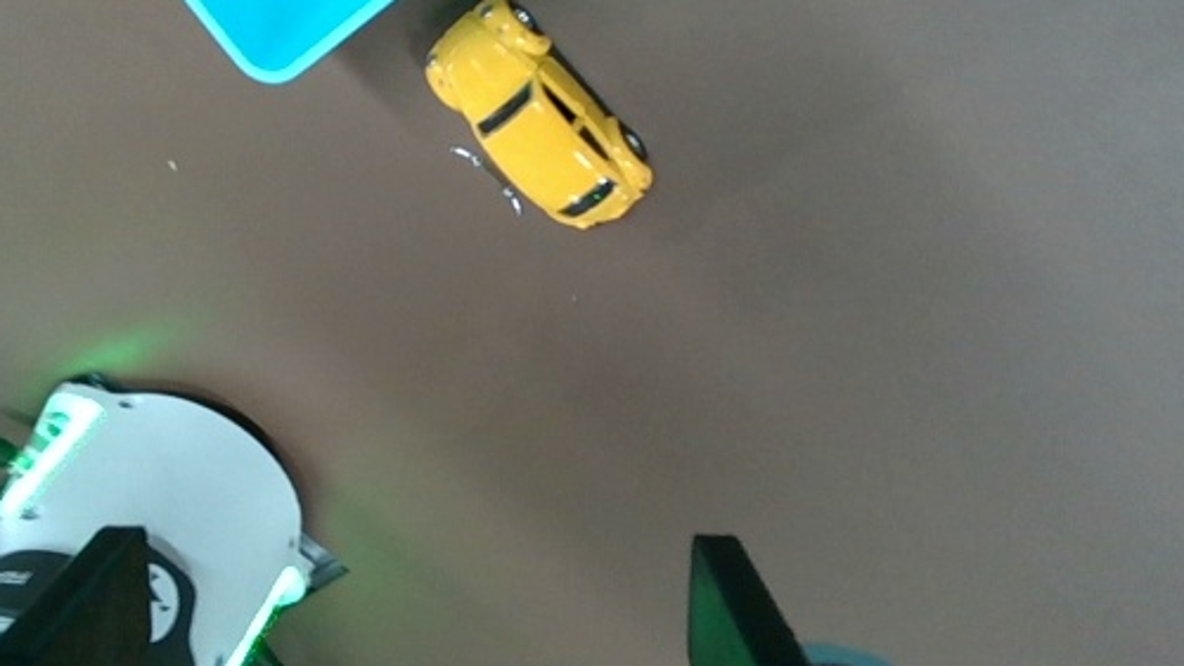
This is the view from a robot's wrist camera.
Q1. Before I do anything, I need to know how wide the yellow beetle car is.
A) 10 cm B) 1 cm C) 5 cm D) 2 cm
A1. C

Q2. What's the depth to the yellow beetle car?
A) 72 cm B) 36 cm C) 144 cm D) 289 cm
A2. B

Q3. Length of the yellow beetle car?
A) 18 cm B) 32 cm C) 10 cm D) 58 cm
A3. C

